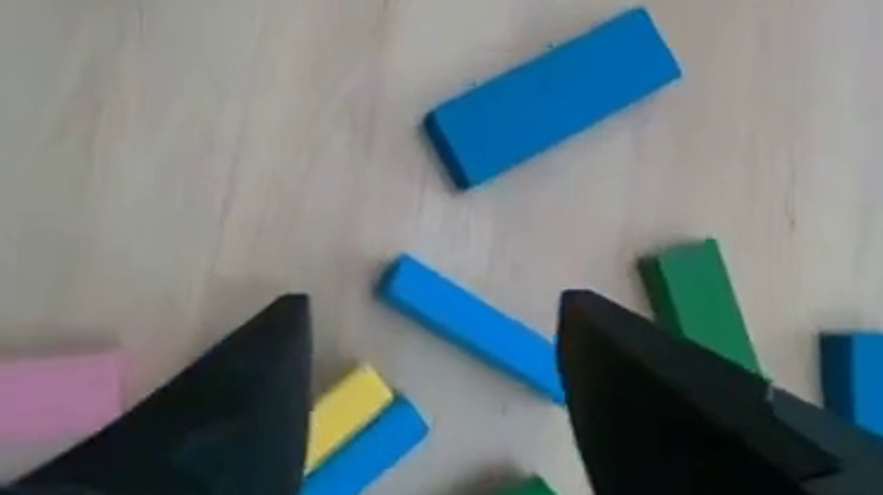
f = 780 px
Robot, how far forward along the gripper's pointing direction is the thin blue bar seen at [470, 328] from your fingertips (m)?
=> About 0.13 metres.
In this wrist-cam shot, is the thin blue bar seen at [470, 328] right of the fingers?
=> Yep
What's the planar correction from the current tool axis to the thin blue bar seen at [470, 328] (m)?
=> 0.03 metres to the right; 0.07 metres down.
